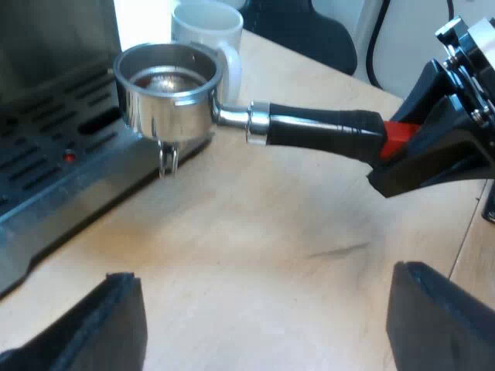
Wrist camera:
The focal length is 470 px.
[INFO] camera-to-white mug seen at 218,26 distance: 57 centimeters.
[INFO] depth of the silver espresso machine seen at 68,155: 39 centimeters.
